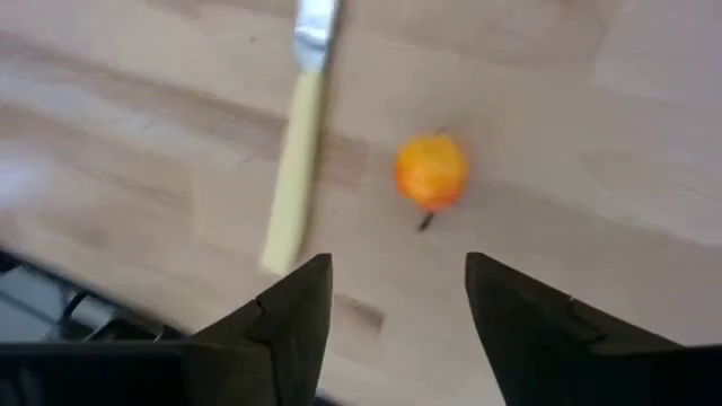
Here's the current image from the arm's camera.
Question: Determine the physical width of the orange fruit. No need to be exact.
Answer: Best guess: 0.03 metres.

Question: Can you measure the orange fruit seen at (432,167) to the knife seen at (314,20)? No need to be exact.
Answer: It's about 0.08 metres.

